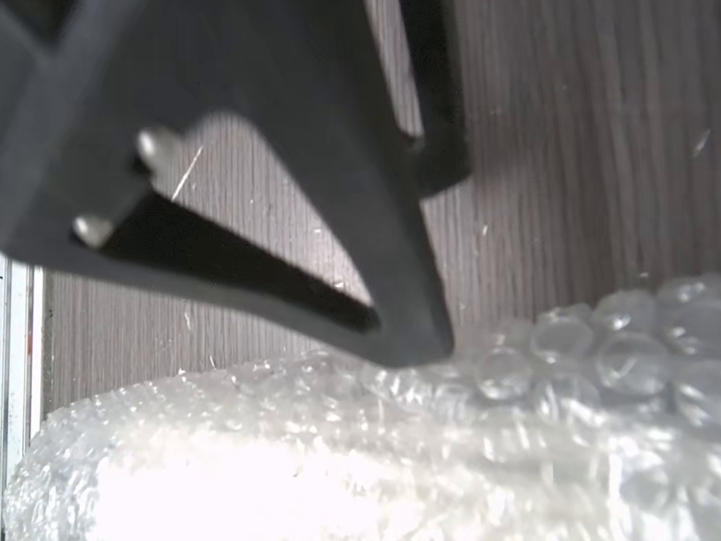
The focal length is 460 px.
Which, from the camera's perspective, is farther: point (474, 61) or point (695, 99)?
point (474, 61)

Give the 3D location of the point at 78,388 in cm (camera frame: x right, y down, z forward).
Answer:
(-15.7, 6.1, 23.4)

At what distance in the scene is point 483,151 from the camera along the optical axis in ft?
0.482

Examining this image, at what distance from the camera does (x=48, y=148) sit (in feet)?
0.154

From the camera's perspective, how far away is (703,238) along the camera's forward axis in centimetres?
12.2

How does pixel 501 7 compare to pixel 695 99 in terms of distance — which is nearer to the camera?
pixel 695 99

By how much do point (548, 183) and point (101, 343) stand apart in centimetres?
21.6

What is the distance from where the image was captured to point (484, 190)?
145mm

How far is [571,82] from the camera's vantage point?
0.456 feet

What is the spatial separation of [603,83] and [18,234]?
0.138 metres

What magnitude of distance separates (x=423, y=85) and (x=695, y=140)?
0.064 meters

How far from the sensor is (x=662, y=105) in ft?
0.422

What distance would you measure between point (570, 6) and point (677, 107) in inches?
1.49

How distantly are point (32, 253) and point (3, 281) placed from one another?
29.1 cm

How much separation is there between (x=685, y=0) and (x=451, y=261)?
0.076 m

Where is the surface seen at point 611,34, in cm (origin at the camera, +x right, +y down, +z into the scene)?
(6.2, -5.5, 13.6)

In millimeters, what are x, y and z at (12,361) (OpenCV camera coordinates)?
(-227, 54, 267)

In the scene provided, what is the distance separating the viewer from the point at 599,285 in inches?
5.08

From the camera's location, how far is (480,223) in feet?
0.474

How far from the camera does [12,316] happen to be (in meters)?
0.271
